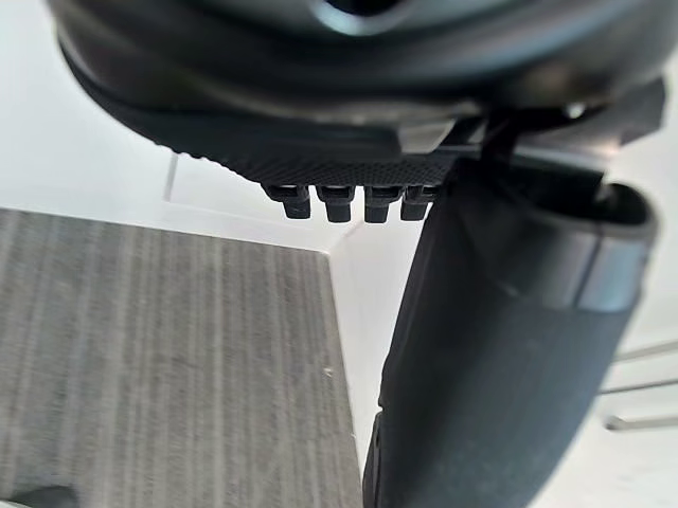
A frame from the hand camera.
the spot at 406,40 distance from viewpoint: 4.1 centimetres
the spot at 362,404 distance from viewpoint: 66.4 centimetres
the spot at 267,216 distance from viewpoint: 65.5 centimetres
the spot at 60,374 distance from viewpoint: 46.2 centimetres
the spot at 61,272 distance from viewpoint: 51.2 centimetres
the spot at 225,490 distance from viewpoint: 51.6 centimetres
